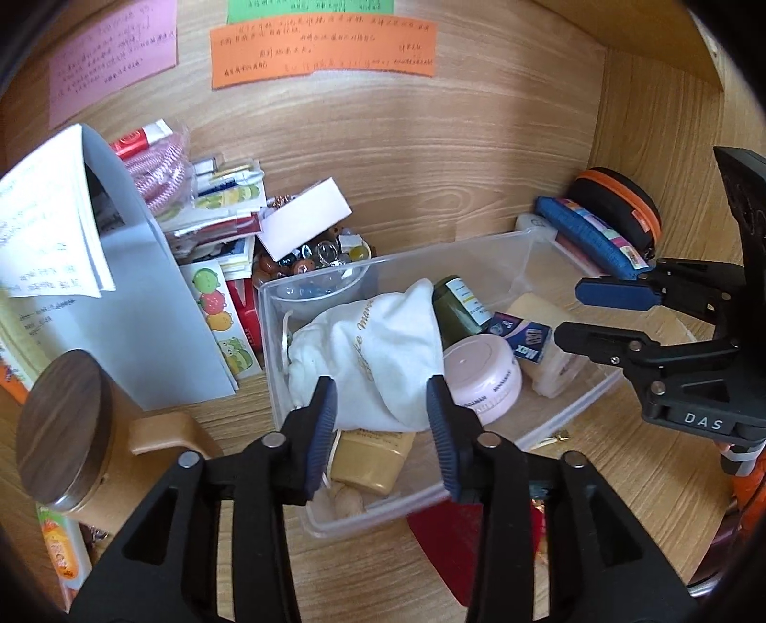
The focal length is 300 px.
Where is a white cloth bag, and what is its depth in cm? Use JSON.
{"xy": [378, 347], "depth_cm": 15.2}
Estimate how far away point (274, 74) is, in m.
0.176
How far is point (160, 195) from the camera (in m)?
0.132
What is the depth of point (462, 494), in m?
0.065
